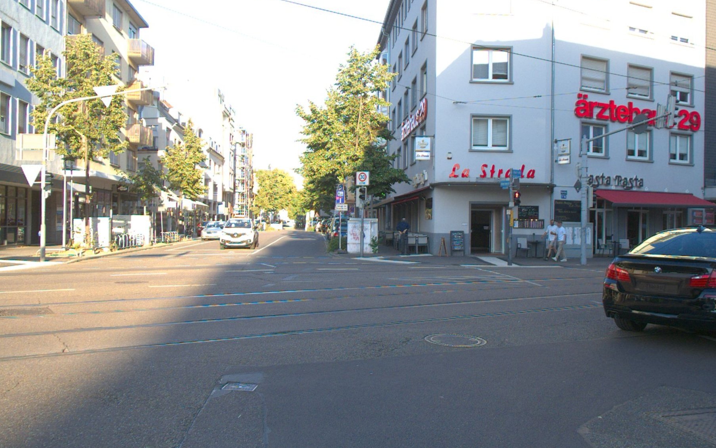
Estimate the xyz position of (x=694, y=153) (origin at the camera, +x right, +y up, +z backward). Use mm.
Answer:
(18588, 3725, -35459)

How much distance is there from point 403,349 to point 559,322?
3389mm

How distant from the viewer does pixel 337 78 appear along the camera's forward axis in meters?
32.5

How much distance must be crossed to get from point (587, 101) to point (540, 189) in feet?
16.7

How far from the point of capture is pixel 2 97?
94.0 feet

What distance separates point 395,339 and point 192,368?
2702 mm

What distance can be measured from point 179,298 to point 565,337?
7.24 m

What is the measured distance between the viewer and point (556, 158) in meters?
30.7

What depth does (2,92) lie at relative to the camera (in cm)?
2868

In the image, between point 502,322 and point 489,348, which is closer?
point 489,348

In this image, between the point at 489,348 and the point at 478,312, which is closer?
the point at 489,348

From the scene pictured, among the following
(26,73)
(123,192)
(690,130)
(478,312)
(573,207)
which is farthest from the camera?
(123,192)

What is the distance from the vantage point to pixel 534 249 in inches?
1197

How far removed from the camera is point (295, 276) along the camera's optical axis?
1747 centimetres

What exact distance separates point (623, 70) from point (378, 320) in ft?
92.2

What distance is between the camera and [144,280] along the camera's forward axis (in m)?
15.8

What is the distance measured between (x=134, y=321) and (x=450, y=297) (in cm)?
606

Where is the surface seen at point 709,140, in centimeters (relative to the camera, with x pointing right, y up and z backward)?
(1964, 442, -3588)

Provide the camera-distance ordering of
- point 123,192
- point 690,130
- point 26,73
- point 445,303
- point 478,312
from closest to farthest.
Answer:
point 478,312
point 445,303
point 26,73
point 690,130
point 123,192

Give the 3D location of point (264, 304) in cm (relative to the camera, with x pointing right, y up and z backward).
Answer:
(-164, -135, -1134)

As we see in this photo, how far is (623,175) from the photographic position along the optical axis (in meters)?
32.9

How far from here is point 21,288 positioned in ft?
45.8

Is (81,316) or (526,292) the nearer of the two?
(81,316)
